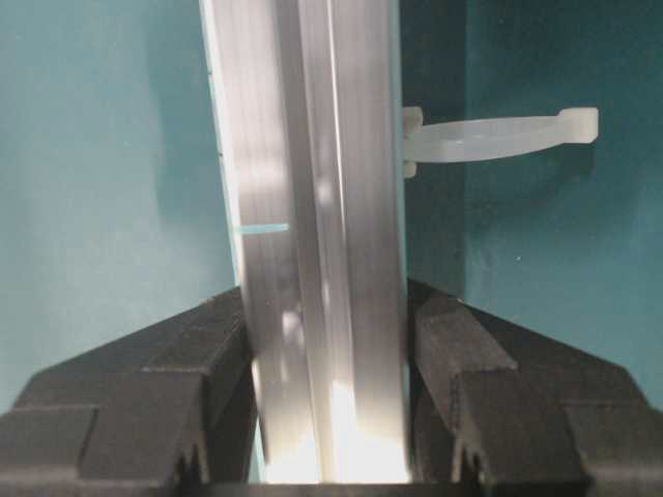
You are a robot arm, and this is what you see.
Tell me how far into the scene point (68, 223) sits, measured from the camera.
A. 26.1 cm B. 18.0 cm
B

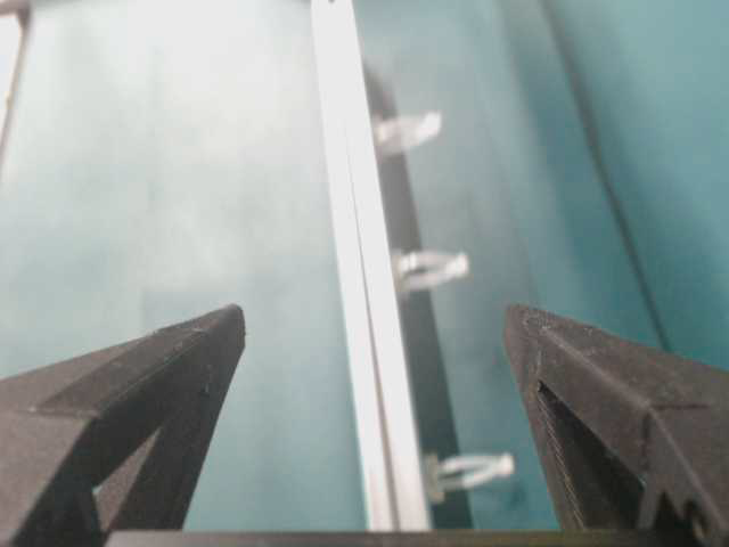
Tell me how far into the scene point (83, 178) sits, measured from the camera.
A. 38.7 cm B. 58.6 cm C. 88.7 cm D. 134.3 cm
B

